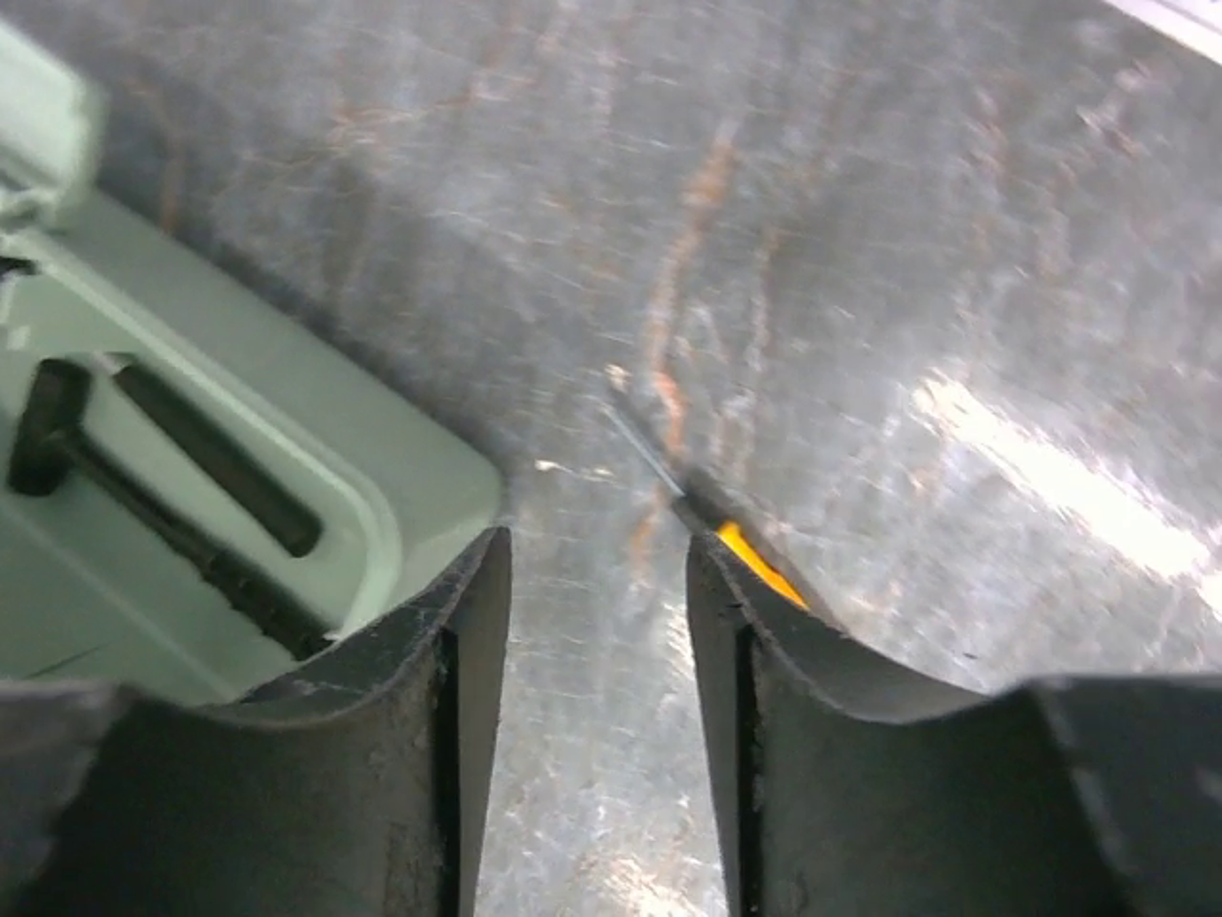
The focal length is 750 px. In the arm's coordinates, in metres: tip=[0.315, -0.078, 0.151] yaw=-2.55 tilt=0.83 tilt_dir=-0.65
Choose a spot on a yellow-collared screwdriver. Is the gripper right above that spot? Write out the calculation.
Yellow-collared screwdriver: pixel (694, 516)
Spot straight below the gripper: (725, 467)
Offset right in the image ≈ -0.011 m
Offset up in the image ≈ -0.019 m
Image right, in the arm's axes = (cos(yaw), sin(yaw)) = (cos(-2.55), sin(-2.55)) = (-0.830, -0.558)
Image up, in the arm's axes = (-sin(yaw), cos(yaw)) = (0.558, -0.830)
Move = offset right × image right + offset up × image up = -0.011 × (-0.830, -0.558) + (-0.019) × (0.558, -0.830) = (-0.001, 0.022) m
New position = tip + move = (0.315, -0.078) + (-0.001, 0.022) = (0.314, -0.056) m
Distance to move = √((-0.001)² + 0.022²) = 0.022 m
Lined up (within 0.02 m)? 0.022 ≥ 0.02, so no
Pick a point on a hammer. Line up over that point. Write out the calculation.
Hammer: pixel (52, 444)
Spot straight below the gripper: (725, 467)
Offset right in the image ≈ -0.331 m
Offset up in the image ≈ 0.004 m
Image right, in the arm's axes = (cos(yaw), sin(yaw)) = (cos(-2.55), sin(-2.55)) = (-0.830, -0.558)
Image up, in the arm's axes = (-sin(yaw), cos(yaw)) = (0.558, -0.830)
Move = offset right × image right + offset up × image up = -0.331 × (-0.830, -0.558) + 0.004 × (0.558, -0.830) = (0.277, 0.181) m
New position = tip + move = (0.315, -0.078) + (0.277, 0.181) = (0.592, 0.103) m
Distance to move = √(0.277² + 0.181²) = 0.331 m
Lined up already (within 0.02 m)? 0.331 ≥ 0.02, so no
